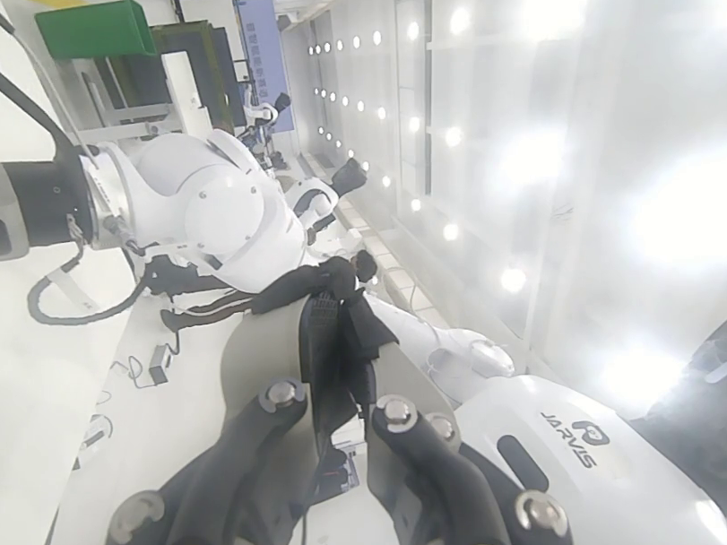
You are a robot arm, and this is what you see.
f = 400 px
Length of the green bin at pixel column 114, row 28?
about 1.7 feet
